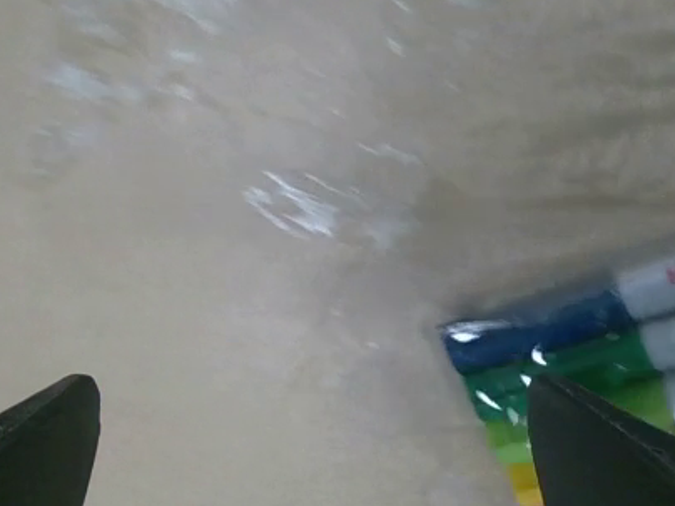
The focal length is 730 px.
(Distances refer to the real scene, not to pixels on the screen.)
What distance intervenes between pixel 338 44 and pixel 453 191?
1.64 inches

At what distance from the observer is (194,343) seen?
207 millimetres

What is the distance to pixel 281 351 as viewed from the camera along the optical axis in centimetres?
19.7

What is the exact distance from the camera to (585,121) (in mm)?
151

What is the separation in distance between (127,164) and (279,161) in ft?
0.152

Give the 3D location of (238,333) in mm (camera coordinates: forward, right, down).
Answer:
(201, -28, 22)

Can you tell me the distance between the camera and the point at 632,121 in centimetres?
14.8

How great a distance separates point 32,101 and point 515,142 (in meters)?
0.133

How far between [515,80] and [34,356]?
0.174 m

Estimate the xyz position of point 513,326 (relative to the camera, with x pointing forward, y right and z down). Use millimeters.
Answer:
(169, 41, 17)

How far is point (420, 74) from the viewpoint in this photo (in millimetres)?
161

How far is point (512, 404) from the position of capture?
0.174 meters

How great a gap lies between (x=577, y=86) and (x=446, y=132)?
1.11 inches

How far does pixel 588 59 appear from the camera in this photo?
148mm

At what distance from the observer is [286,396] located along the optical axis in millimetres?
201

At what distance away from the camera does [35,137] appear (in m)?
0.208

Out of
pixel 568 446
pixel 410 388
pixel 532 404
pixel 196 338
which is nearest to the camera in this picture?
pixel 568 446

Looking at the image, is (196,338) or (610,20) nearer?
(610,20)

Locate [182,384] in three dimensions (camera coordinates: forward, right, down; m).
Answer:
(0.214, -0.046, 0.040)

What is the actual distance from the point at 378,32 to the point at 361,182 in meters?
0.033

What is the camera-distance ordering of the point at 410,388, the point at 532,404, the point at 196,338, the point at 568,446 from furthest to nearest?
the point at 196,338
the point at 410,388
the point at 532,404
the point at 568,446

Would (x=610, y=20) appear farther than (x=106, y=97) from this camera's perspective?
No

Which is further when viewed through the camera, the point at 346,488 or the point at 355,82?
the point at 346,488
